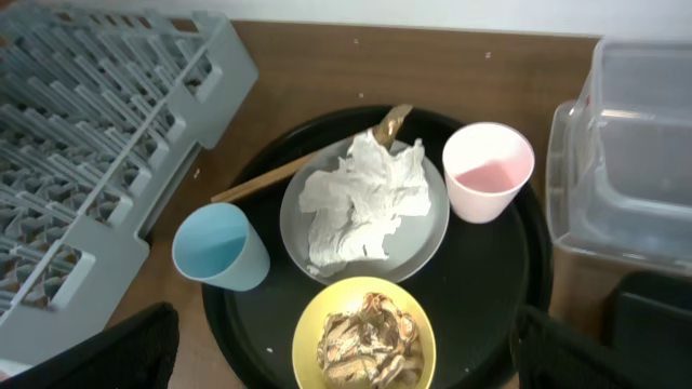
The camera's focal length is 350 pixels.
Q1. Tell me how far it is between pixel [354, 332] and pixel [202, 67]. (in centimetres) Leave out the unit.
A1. 38.7

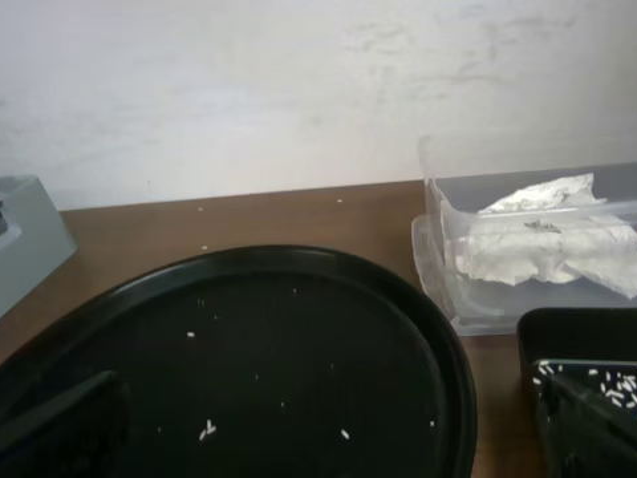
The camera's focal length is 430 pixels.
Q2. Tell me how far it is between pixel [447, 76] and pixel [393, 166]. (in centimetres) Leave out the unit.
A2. 13.6

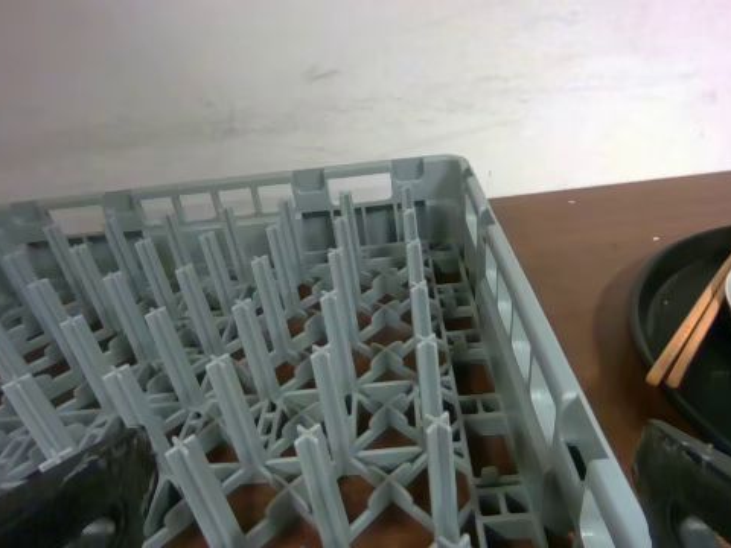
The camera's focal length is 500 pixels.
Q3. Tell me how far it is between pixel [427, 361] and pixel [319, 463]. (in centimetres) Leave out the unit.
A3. 7.5

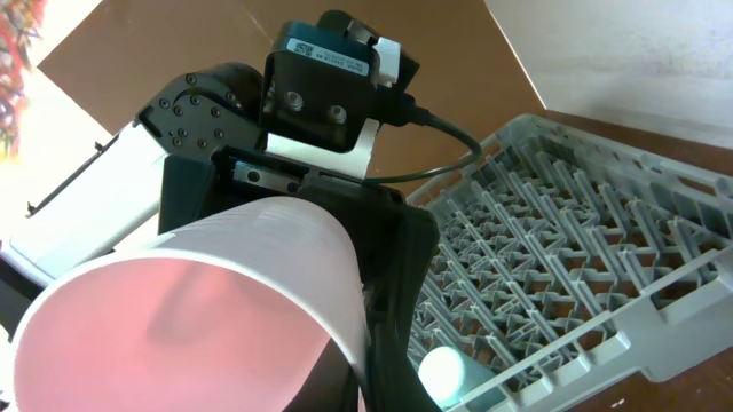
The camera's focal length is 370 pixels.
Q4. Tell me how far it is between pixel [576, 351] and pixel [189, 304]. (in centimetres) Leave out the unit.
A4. 36.3

